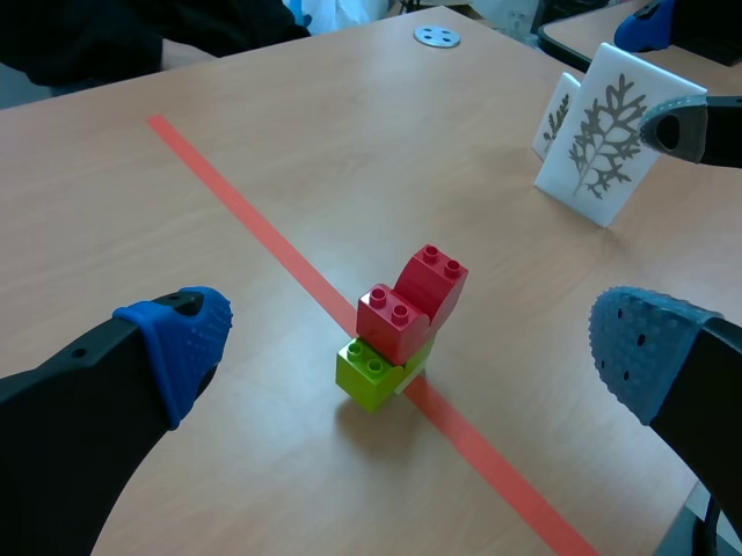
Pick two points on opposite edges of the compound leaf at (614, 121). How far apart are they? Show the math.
Physical span ~ 10.0 cm
Edges: (590, 192), (628, 82)
Span in the image = sqrt((628 - 590)**2 + (192 - 82)**2) = 116 px
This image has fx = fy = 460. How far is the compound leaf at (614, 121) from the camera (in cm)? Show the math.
Depth = focal length * physical span / span in the image = 460 * 10.0 / 116 = 39.7 cm
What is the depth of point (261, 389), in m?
0.305
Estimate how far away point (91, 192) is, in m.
0.398
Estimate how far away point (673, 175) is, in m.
0.502
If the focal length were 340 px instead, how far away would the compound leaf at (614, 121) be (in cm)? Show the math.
Depth = focal length * physical span / span in the image = 340 * 10.0 / 116 = 29.3 cm
